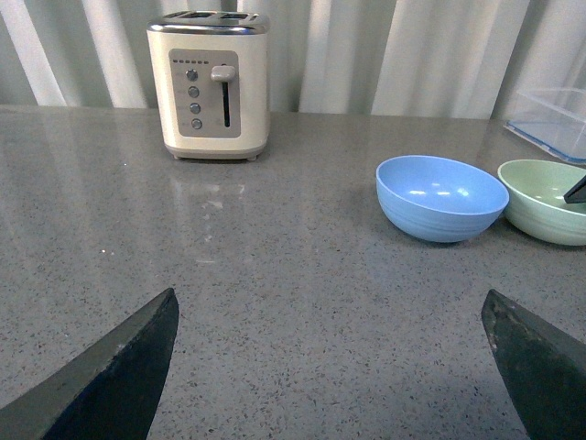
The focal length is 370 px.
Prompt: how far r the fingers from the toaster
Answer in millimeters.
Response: 427 millimetres.

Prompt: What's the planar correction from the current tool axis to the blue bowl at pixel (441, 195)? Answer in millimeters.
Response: 172 millimetres right, 120 millimetres down.

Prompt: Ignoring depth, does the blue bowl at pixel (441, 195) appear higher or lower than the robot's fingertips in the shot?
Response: Higher.

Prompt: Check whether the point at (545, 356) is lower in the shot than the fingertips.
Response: Yes.

